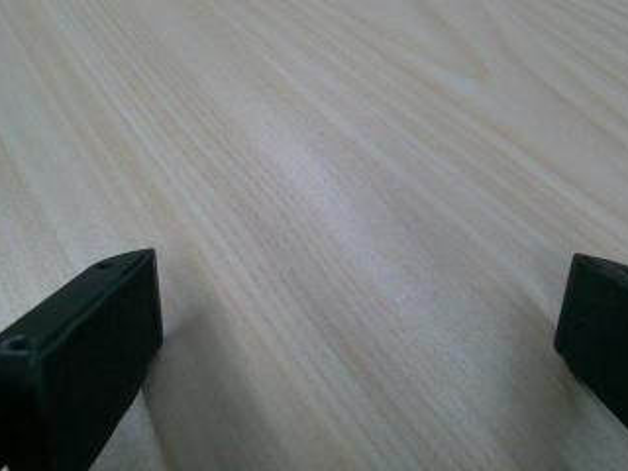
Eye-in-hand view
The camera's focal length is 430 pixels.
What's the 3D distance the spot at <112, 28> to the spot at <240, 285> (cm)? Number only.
11.0
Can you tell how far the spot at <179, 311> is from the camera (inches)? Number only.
4.0
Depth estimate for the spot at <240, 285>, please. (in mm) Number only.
104
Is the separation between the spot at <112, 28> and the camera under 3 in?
No
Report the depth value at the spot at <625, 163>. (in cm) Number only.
12.0
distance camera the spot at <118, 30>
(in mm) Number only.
149
